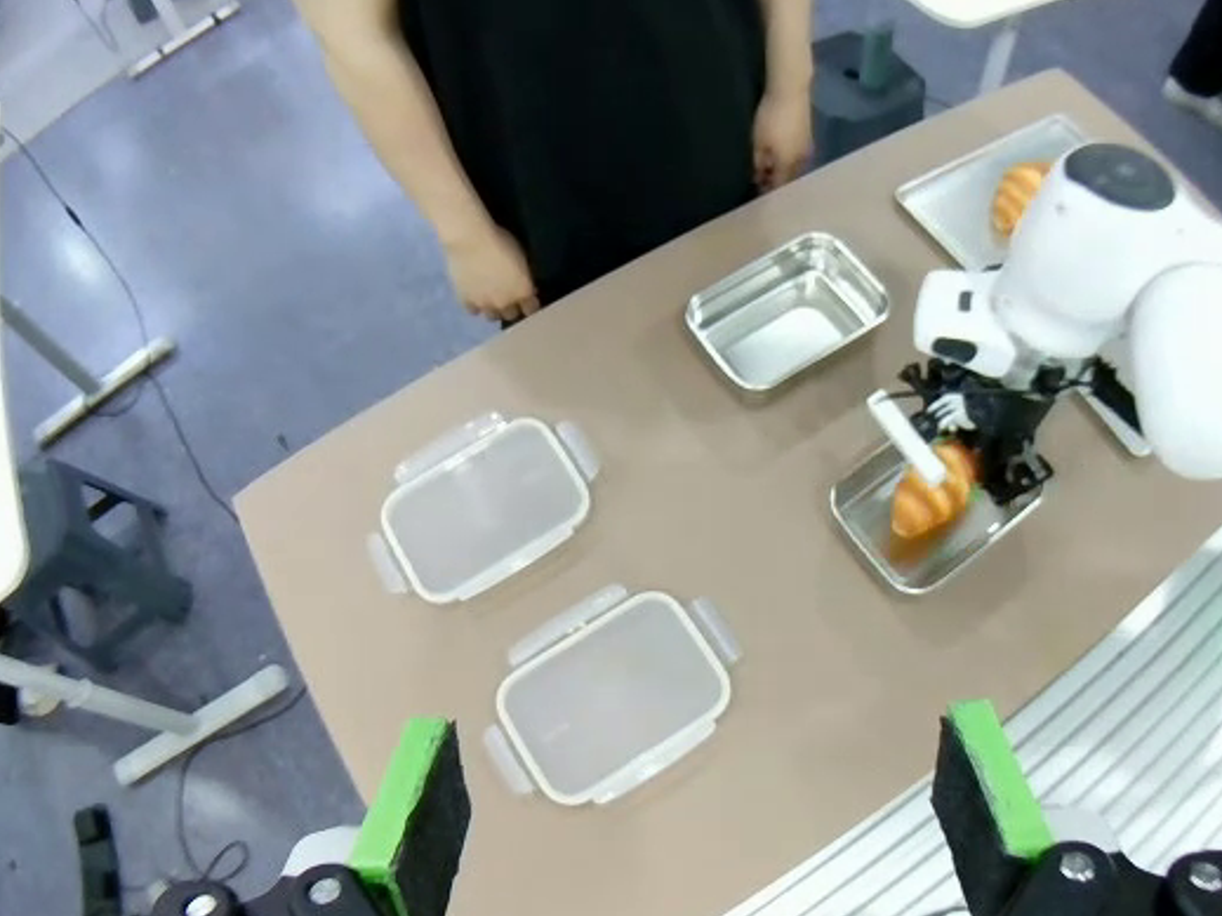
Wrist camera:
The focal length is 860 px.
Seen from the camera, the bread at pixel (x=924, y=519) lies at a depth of 69.5 cm.
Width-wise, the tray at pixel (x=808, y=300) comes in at 12.1 cm.
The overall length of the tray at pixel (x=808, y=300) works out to 18.1 cm.
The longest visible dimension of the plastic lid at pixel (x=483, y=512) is 19.3 cm.
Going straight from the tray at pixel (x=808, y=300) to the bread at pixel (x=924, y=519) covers 30.3 cm.
